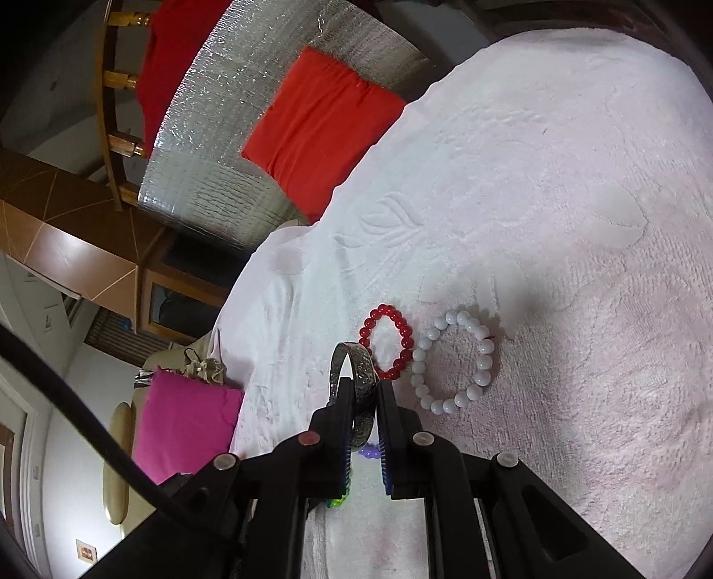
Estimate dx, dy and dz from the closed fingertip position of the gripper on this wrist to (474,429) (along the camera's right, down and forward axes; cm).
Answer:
(6.8, 3.4, 1.7)

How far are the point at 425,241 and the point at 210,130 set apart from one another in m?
0.857

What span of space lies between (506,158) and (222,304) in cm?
103.4

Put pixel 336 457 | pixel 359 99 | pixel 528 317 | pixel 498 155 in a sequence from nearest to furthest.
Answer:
1. pixel 336 457
2. pixel 528 317
3. pixel 498 155
4. pixel 359 99

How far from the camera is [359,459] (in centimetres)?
21.6

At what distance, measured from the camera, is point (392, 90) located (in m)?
0.608

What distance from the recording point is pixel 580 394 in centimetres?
10.3

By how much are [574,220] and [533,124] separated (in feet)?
0.398

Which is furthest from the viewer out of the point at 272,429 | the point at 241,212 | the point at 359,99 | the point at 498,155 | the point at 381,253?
the point at 241,212

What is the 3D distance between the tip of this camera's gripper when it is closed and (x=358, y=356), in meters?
0.017

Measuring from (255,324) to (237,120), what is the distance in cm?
65.0

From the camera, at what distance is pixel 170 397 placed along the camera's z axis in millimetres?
617

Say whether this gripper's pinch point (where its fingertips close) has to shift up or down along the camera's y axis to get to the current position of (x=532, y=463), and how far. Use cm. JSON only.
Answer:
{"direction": "down", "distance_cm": 4.3}

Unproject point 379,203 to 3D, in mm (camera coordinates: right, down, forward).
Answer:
(24, -150, 348)

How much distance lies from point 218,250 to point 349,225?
33.48 inches

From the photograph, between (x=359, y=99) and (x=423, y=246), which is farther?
(x=359, y=99)

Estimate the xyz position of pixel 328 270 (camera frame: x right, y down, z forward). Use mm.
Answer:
(-49, -66, 408)

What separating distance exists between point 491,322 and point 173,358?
3.932 feet

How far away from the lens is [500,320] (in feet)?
0.521

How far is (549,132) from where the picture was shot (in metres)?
0.153

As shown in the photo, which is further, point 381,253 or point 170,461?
point 170,461

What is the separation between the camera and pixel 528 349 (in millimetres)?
137

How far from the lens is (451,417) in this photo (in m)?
0.163

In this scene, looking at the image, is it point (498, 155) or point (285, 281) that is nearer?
point (498, 155)

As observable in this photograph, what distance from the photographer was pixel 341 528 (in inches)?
7.82

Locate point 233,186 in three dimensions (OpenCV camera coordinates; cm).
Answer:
(-45.7, -45.7, 83.0)

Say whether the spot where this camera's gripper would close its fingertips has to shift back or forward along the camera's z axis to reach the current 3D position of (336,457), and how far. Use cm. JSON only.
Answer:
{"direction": "back", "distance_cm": 5.3}
